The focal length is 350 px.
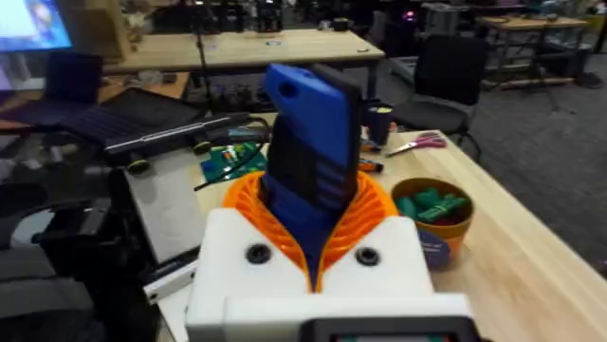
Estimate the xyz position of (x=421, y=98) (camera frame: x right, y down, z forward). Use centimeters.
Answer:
(86.5, -51.4, 263.3)

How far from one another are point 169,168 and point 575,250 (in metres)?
2.127

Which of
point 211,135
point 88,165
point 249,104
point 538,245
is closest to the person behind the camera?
point 211,135

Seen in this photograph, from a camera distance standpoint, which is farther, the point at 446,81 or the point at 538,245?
the point at 446,81

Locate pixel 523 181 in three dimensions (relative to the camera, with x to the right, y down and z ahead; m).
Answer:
(1.425, 0.105, 2.292)

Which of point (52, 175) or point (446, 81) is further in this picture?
point (52, 175)

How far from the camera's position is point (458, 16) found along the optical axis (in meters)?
3.684

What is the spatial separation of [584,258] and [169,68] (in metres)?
2.462

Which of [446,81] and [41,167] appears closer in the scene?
[446,81]

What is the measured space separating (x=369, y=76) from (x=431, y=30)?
5.955 feet

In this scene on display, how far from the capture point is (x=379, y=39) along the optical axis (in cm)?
498.4

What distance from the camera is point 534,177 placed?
7.669 ft

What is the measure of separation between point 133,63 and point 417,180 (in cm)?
202.4

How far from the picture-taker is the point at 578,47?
384.0 cm

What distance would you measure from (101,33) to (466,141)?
262.8 centimetres

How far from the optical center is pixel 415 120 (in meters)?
2.104

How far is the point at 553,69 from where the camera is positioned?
4.084 m

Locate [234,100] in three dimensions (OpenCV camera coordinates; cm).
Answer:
(-66.9, -60.6, 319.0)

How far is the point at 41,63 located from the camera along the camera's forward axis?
1.802 meters

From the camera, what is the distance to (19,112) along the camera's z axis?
4.813 feet

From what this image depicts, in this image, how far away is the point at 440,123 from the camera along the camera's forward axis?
6.813 ft

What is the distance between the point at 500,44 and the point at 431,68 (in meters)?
2.142

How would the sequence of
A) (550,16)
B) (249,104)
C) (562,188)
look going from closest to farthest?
(562,188), (249,104), (550,16)
